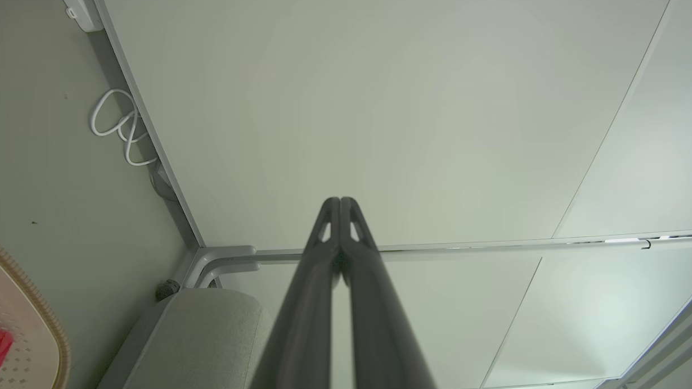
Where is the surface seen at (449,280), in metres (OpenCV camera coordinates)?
(0.384, 0.320, 1.020)

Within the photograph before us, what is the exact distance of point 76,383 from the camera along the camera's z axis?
1.700ft

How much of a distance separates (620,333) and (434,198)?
1310 mm

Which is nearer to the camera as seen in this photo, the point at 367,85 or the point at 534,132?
the point at 367,85

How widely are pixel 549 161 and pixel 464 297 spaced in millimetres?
603

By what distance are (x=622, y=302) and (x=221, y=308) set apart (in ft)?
5.032

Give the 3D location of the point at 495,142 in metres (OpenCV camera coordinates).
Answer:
(0.394, -0.137, 0.712)

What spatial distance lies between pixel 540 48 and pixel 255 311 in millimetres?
901

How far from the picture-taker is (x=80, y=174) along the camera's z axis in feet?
1.822

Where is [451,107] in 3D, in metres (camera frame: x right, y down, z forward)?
(0.259, -0.213, 0.661)

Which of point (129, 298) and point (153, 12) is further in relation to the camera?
point (129, 298)

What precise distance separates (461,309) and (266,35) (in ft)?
3.812

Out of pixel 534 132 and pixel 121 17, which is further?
pixel 534 132

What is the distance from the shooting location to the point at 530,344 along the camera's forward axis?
127.2 cm

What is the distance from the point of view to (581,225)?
878 mm

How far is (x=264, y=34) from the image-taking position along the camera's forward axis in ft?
1.852

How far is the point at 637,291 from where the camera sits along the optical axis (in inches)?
41.75

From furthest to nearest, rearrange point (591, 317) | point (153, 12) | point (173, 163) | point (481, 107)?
point (591, 317), point (173, 163), point (481, 107), point (153, 12)

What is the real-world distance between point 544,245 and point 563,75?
1.889 feet

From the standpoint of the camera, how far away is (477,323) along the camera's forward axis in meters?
1.167

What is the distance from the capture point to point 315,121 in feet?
2.214

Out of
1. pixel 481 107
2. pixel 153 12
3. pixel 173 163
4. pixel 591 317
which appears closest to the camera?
pixel 153 12

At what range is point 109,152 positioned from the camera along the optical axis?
63.3 centimetres
